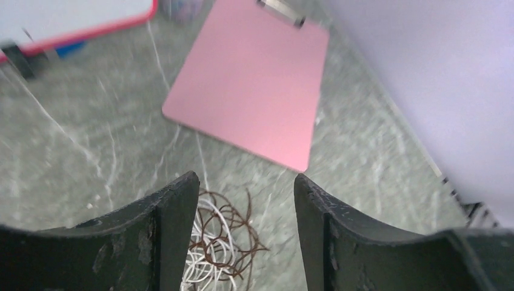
The pink clipboard seen at (243,96) — how far ahead of the fingertips along the approach axis?
roughly 22.2 cm
From the wrist camera, does the pink clipboard seen at (243,96) show up left or right of the gripper?
left
